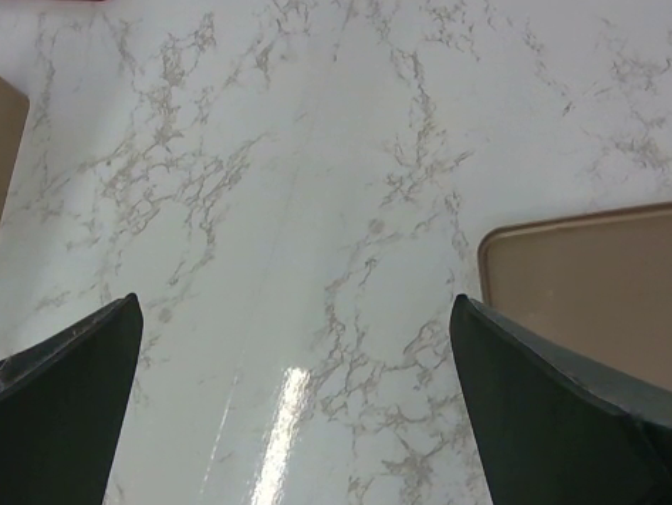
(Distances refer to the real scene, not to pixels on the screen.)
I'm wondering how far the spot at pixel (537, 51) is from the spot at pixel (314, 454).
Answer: About 36 centimeters apart.
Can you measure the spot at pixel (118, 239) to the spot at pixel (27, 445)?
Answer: They're about 45 centimeters apart.
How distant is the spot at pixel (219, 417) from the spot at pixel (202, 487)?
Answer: Close to 5 centimeters.
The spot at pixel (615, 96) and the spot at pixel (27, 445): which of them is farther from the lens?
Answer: Farther: the spot at pixel (615, 96)
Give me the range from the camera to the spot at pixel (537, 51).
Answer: Close to 46 centimeters.
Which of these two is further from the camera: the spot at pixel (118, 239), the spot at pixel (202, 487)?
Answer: Looks like the spot at pixel (118, 239).
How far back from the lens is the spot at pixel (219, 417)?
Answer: Its depth is about 43 centimeters.
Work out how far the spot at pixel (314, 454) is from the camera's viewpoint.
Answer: Estimated at 40 centimeters.
